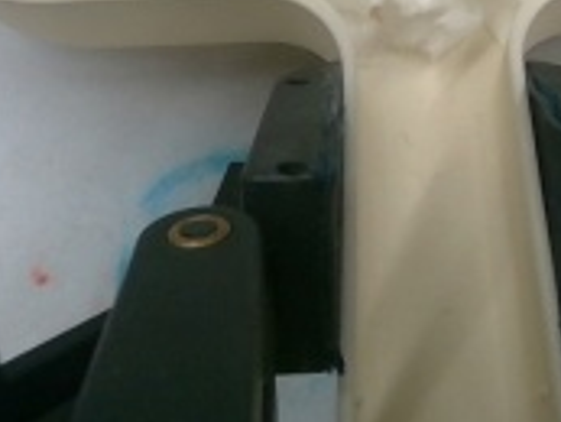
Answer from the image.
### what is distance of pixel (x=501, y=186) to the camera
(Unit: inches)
Estimated at 3.7 inches.

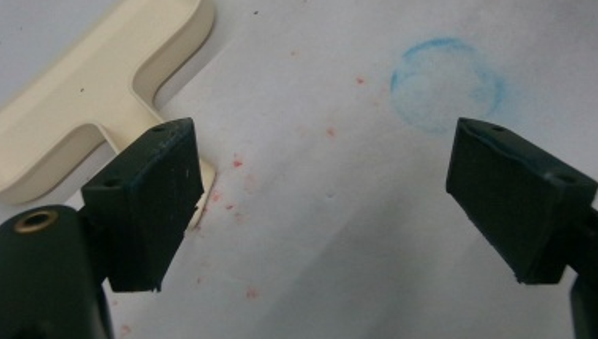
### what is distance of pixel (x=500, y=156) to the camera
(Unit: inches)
Estimated at 3.1 inches.

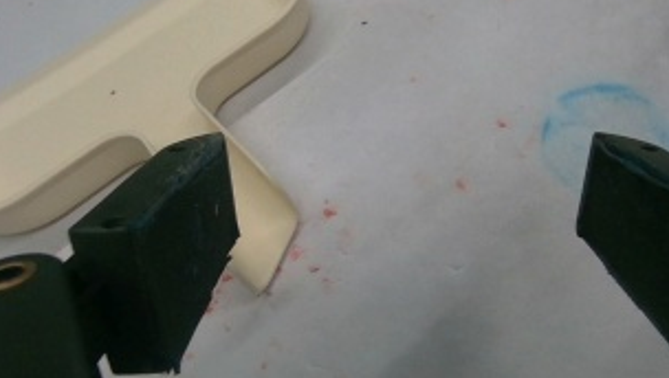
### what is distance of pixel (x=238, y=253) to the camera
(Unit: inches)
Estimated at 6.5 inches.

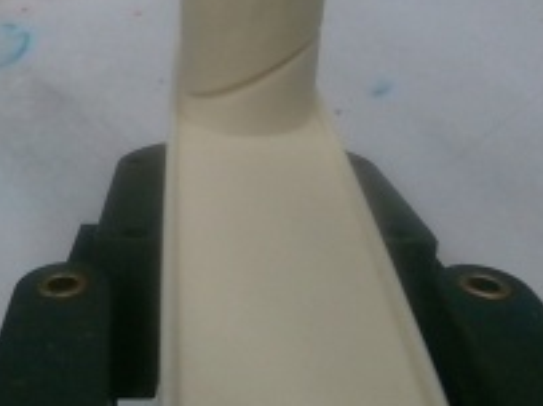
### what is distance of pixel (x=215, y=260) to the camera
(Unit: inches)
Estimated at 3.1 inches.

